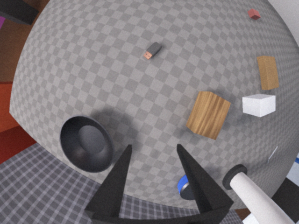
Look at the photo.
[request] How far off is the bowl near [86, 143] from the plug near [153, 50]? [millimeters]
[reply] 235
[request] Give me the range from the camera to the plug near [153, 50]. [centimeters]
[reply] 20.0
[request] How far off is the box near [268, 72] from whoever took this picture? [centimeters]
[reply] 19.3
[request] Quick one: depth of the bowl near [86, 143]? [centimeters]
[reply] 23.1
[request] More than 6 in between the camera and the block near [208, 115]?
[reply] Yes
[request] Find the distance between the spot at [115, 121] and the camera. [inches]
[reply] 9.0
